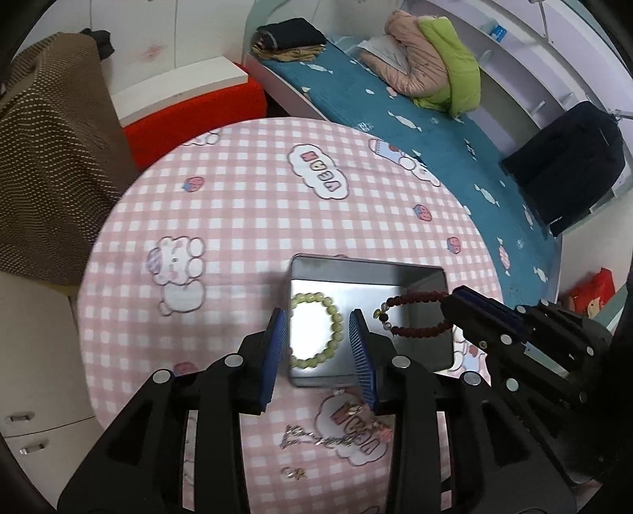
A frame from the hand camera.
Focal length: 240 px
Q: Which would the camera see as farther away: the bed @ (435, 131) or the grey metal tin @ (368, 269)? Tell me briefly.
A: The bed sits farther back.
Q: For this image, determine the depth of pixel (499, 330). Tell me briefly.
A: The camera is 3.9 in from pixel (499, 330).
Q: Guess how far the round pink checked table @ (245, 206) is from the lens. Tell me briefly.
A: I'd say 9.9 in.
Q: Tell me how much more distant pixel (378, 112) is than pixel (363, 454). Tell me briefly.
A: by 27.6 in
